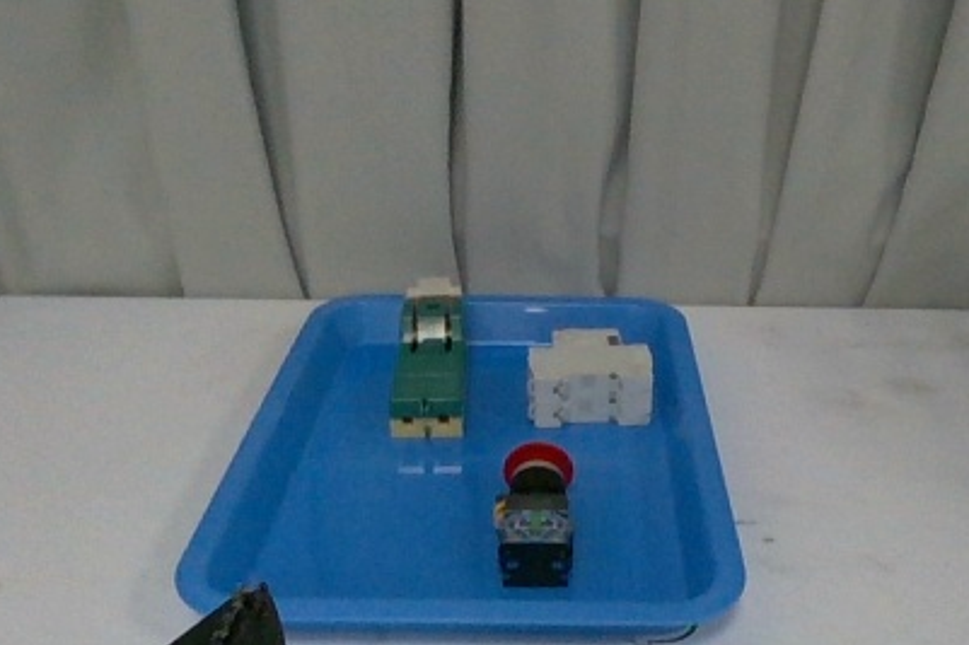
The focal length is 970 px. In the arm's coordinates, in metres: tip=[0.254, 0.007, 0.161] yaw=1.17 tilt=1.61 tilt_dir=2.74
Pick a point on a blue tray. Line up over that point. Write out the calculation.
Blue tray: pixel (366, 527)
Where the gripper would land: below the picture
Offset right in the picture ≈ -0.114 m
Offset up in the picture ≈ 0.353 m
Picture right, in the arm's axes = (cos(yaw), sin(yaw)) = (cos(1.17), sin(1.17)) = (0.390, 0.921)
Picture up, in the arm's axes = (-sin(yaw), cos(yaw)) = (-0.921, 0.390)
Move = offset right × picture right + offset up × picture up = -0.114 × (0.390, 0.921) + 0.353 × (-0.921, 0.390) = (-0.370, 0.033) m
Target = tip + move = (0.254, 0.007) + (-0.370, 0.033) = (-0.116, 0.040) m
Length of the move = √((-0.370)² + 0.033²) = 0.371 m
Lined up before the move (within 0.02 m)? 0.371 ≥ 0.02, so no
